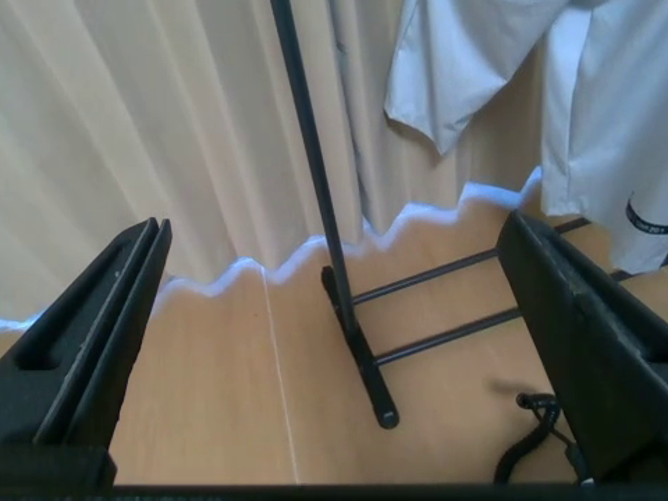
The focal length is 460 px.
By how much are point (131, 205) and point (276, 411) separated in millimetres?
537

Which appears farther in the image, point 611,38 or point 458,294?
point 458,294

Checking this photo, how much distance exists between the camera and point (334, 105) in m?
0.868

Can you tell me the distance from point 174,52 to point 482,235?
2.531ft

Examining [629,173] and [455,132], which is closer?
[629,173]

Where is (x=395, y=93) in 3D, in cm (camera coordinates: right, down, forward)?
(11.9, -30.7, 90.6)

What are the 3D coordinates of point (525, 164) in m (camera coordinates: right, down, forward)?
(0.443, -0.200, 1.102)

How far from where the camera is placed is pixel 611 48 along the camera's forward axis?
1.995 feet

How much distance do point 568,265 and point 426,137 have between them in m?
0.899

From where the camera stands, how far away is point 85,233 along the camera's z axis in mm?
936

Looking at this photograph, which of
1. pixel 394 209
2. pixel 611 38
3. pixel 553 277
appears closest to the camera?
pixel 553 277

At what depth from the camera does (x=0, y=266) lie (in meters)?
0.962

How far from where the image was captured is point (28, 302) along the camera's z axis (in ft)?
3.468

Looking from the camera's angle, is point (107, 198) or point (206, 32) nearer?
point (206, 32)

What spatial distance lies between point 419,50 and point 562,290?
78.3 centimetres

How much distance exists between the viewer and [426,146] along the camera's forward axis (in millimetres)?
1029

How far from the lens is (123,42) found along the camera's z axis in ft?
2.372

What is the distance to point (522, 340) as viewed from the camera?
3.006 ft

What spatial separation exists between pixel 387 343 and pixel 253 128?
510 mm

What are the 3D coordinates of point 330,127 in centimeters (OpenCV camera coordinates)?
(-0.8, -24.4, 91.0)

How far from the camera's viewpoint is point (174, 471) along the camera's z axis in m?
0.852

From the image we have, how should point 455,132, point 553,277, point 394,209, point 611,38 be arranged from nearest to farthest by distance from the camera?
point 553,277, point 611,38, point 455,132, point 394,209

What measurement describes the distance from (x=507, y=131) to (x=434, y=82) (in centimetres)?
29.8
